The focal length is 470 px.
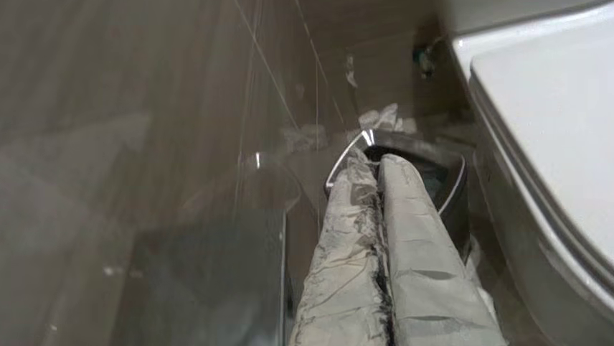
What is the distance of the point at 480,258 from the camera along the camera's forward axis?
0.977 m

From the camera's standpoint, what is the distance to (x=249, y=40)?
24.97 inches

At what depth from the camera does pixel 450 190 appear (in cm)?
73.9

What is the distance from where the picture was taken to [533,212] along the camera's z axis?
1.785 ft

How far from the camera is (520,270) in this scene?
83.4 centimetres

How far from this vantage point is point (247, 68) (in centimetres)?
60.2

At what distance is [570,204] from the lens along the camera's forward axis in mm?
496

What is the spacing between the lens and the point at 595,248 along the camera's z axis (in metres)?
0.463

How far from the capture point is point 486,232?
100.8cm
